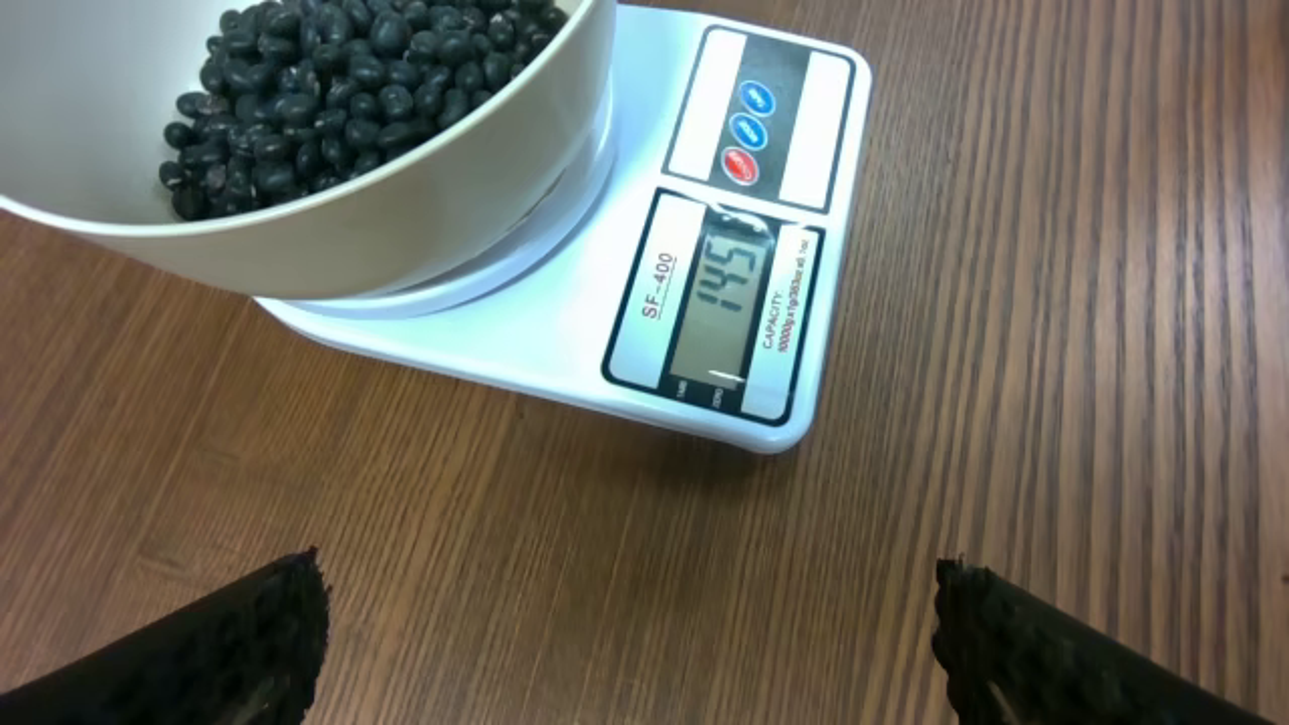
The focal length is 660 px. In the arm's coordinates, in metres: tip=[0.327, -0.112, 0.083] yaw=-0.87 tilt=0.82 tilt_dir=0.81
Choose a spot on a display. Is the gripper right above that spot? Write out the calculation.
Display: at (722, 291)
Where the gripper would land: (685, 603)
Offset right in the image ≈ 0.013 m
Offset up in the image ≈ 0.090 m
Image right, in the arm's axes = (cos(yaw), sin(yaw)) = (cos(-0.87), sin(-0.87)) = (0.645, -0.764)
Image up, in the arm's axes = (-sin(yaw), cos(yaw)) = (0.764, 0.645)
Move = offset right × image right + offset up × image up = 0.013 × (0.645, -0.764) + 0.090 × (0.764, 0.645) = (0.077, 0.048) m
New position = tip + move = (0.327, -0.112) + (0.077, 0.048) = (0.404, -0.064) m
Distance to move = √(0.077² + 0.048²) = 0.091 m
Lined up (within 0.02 m)? 0.091 ≥ 0.02, so no
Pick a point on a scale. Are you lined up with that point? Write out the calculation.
Scale: at (641, 309)
Where the gripper would land: (685, 603)
Offset right in the image ≈ -0.011 m
Offset up in the image ≈ 0.083 m
Image right, in the arm's axes = (cos(yaw), sin(yaw)) = (cos(-0.87), sin(-0.87)) = (0.645, -0.764)
Image up, in the arm's axes = (-sin(yaw), cos(yaw)) = (0.764, 0.645)
Move = offset right × image right + offset up × image up = -0.011 × (0.645, -0.764) + 0.083 × (0.764, 0.645) = (0.056, 0.062) m
New position = tip + move = (0.327, -0.112) + (0.056, 0.062) = (0.383, -0.050) m
Distance to move = √(0.056² + 0.062²) = 0.084 m
Lined up (within 0.02 m)? 0.084 ≥ 0.02, so no
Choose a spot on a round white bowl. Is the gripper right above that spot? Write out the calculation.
Round white bowl: at (101, 59)
Where the gripper would land: (685, 603)
Offset right in the image ≈ -0.166 m
Offset up in the image ≈ 0.148 m
Image right, in the arm's axes = (cos(yaw), sin(yaw)) = (cos(-0.87), sin(-0.87)) = (0.645, -0.764)
Image up, in the arm's axes = (-sin(yaw), cos(yaw)) = (0.764, 0.645)
Move = offset right × image right + offset up × image up = -0.166 × (0.645, -0.764) + 0.148 × (0.764, 0.645) = (0.006, 0.222) m
New position = tip + move = (0.327, -0.112) + (0.006, 0.222) = (0.333, 0.110) m
Distance to move = √(0.006² + 0.222²) = 0.222 m
Lined up (within 0.02 m)? 0.222 ≥ 0.02, so no
